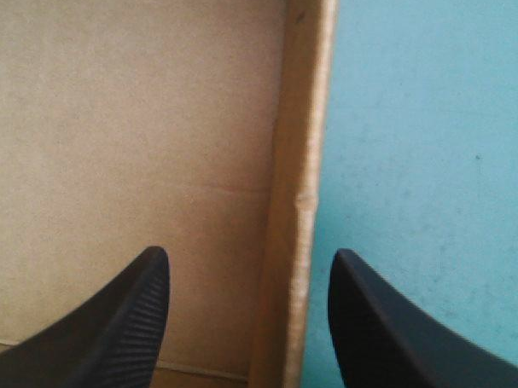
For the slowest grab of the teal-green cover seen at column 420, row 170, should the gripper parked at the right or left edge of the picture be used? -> Left
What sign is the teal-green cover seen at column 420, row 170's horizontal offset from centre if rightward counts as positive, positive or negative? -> Positive
